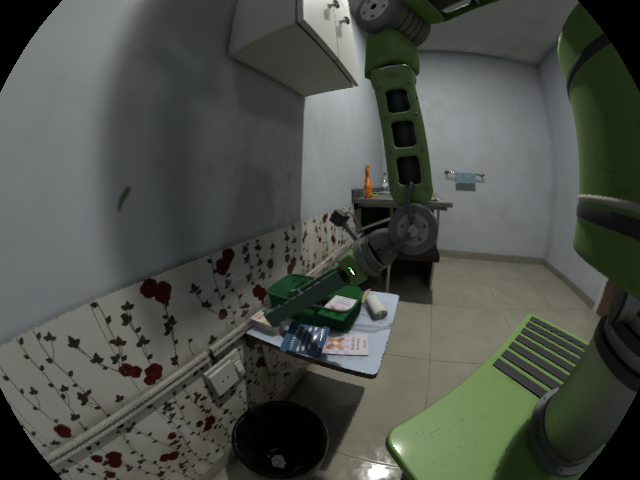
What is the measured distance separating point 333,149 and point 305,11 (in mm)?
755

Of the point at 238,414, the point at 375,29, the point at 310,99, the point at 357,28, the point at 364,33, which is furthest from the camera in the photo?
the point at 364,33

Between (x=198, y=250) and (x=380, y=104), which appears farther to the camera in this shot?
(x=198, y=250)

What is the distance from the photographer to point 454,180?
2.053 metres

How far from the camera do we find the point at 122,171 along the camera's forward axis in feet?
0.763

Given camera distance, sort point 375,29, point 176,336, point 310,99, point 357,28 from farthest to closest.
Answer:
point 357,28, point 310,99, point 176,336, point 375,29

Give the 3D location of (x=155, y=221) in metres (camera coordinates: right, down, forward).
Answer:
(-0.303, -0.034, 0.308)

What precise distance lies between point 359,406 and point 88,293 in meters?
0.951

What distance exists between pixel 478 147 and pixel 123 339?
9.736 feet

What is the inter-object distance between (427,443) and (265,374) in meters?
0.589

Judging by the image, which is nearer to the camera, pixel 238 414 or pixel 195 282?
pixel 195 282

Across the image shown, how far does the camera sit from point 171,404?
0.292m

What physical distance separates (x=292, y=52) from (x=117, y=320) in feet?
2.323

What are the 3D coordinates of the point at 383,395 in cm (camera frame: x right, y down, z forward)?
(27.7, 67.8, 72.4)

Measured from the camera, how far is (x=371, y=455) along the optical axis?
0.451 meters

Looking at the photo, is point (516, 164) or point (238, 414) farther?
point (516, 164)

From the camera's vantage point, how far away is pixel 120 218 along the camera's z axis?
0.242 metres

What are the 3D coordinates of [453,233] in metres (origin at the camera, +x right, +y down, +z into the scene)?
(1.604, -0.078, 2.203)

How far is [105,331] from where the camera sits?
0.658 ft

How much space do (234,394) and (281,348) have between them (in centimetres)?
25.8

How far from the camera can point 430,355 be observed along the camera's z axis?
91.0 centimetres

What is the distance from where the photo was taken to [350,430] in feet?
1.875

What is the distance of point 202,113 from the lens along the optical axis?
14.11 inches
